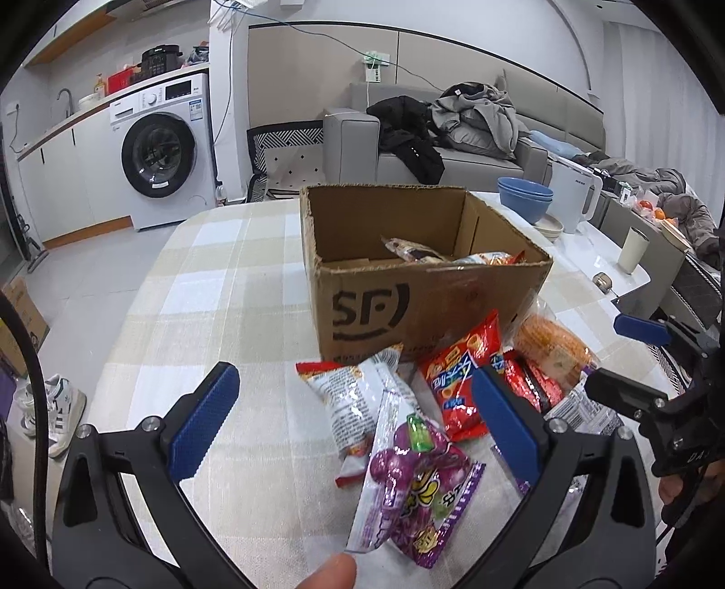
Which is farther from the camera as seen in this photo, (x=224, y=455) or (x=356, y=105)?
(x=356, y=105)

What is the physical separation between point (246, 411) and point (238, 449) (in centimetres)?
4.6

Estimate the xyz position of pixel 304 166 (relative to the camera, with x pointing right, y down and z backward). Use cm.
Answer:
(-54.0, -125.3, -264.2)

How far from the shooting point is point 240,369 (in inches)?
12.20

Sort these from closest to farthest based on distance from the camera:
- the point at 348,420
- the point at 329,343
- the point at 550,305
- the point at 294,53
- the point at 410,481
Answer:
the point at 410,481
the point at 348,420
the point at 329,343
the point at 550,305
the point at 294,53

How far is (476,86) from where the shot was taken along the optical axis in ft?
6.404

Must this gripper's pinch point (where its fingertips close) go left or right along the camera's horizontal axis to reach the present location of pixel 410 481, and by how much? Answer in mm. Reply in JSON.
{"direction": "right", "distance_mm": 37}

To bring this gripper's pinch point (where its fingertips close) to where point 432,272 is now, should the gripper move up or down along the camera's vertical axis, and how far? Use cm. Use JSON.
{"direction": "up", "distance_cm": 5.0}

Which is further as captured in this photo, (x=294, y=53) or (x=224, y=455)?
(x=294, y=53)

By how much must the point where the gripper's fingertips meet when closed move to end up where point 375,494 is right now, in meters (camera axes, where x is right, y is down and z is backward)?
(0.012, 0.105, -0.025)

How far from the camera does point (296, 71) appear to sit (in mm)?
2007

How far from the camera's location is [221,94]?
1491mm

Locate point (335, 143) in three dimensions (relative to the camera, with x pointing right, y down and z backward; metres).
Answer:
(-0.169, -1.079, -1.886)

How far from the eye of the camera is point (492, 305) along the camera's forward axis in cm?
28.1

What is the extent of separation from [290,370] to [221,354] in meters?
0.097

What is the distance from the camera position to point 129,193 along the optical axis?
5.558ft

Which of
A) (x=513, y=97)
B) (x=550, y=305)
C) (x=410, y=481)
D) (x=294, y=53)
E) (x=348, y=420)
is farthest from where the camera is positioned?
(x=513, y=97)

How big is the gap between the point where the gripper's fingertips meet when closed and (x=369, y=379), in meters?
0.116

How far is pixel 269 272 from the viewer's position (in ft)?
1.513

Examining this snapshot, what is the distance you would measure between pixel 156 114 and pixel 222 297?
198.7cm

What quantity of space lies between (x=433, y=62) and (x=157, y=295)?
10.285 feet

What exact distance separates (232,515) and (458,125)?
9.133ft

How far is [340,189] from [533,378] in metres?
0.356

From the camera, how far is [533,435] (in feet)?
0.215

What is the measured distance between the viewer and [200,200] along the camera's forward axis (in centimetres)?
198.5

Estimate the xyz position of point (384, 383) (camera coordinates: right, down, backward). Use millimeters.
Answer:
(23, 81, -235)

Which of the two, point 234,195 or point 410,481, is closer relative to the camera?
point 410,481
